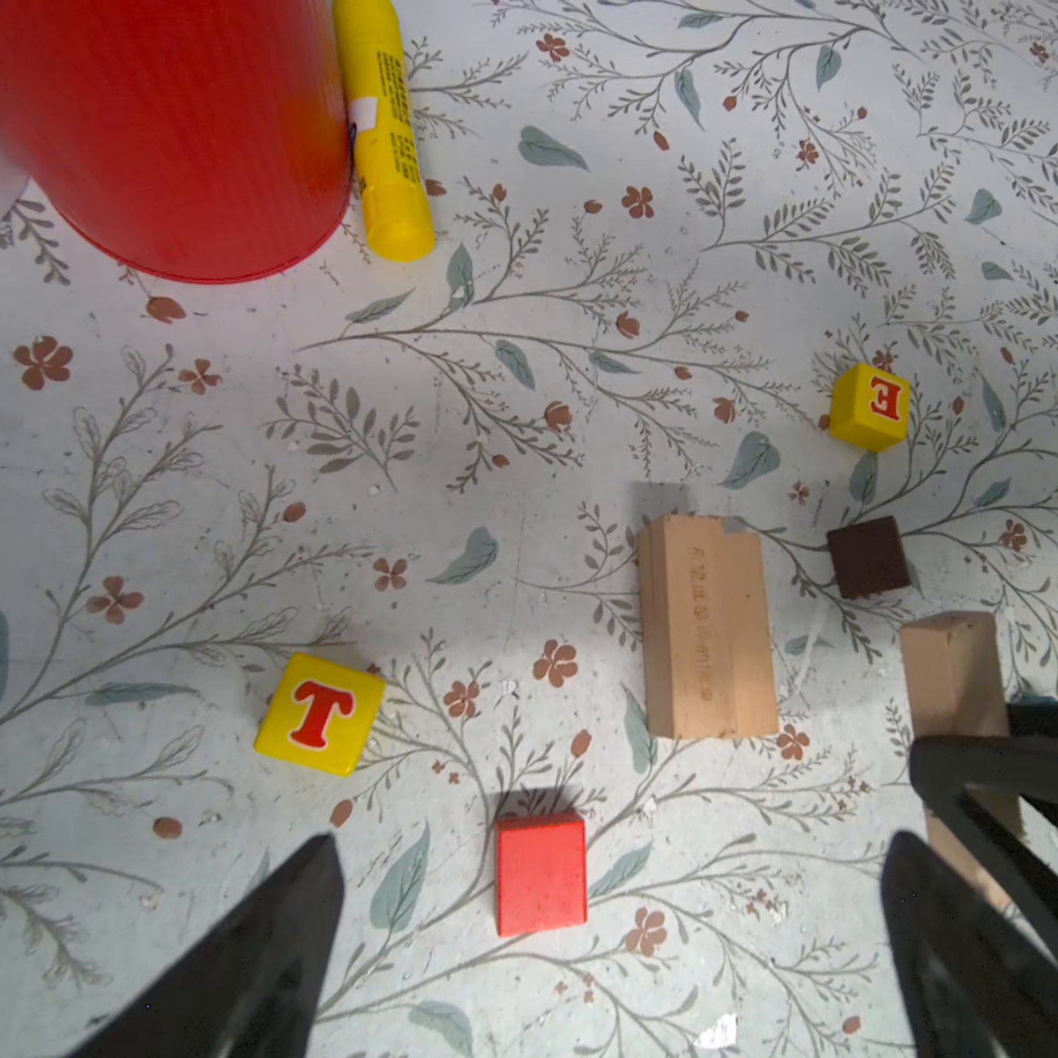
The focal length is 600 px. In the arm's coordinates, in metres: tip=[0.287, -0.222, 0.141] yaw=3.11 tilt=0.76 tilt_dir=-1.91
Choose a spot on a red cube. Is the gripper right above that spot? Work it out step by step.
Red cube: pixel (540, 871)
Spot straight below the gripper: (505, 774)
Gap right in the image ≈ 0.011 m
Gap up in the image ≈ -0.027 m
Image right, in the arm's axes = (cos(yaw), sin(yaw)) = (cos(3.11), sin(3.11)) = (-1.000, 0.032)
Image up, in the arm's axes = (-sin(yaw), cos(yaw)) = (-0.032, -1.000)
Move = gap right × image right + gap up × image up = 0.011 × (-1.000, 0.032) + (-0.027) × (-0.032, -1.000) = (-0.010, 0.027) m
New position = tip + move = (0.287, -0.222) + (-0.010, 0.027) = (0.277, -0.195) m
Distance to move = √((-0.010)² + 0.027²) = 0.029 m
Lined up (within 0.02 m)? 0.029 ≥ 0.02, so no
